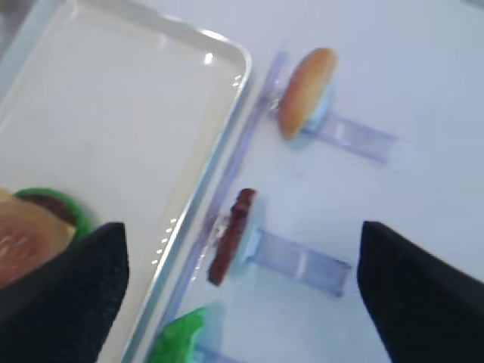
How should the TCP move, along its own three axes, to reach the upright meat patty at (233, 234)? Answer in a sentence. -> It's 7 millimetres to the left, 92 millimetres down and 156 millimetres forward in the gripper's frame.
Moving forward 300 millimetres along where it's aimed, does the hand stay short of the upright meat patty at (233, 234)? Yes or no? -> No.
